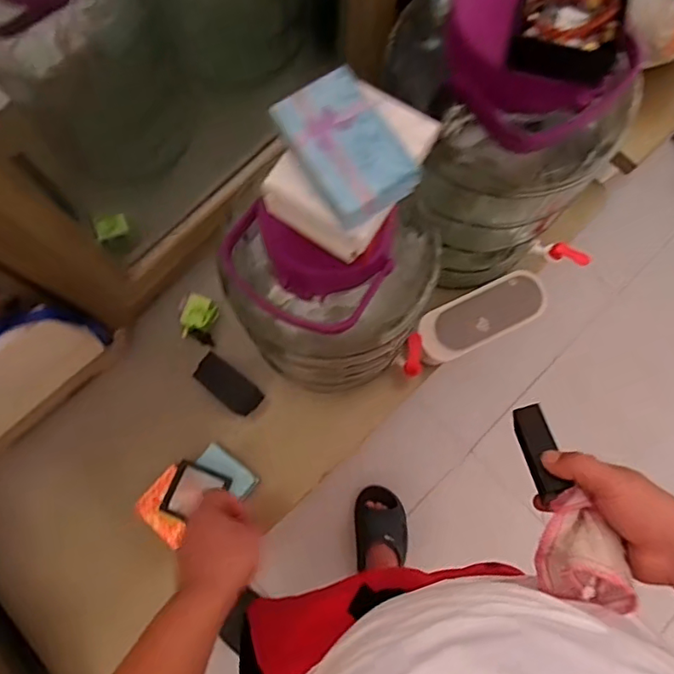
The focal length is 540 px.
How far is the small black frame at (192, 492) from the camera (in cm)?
68.7
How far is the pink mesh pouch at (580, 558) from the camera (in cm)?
44.8
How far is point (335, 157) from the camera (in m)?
0.303
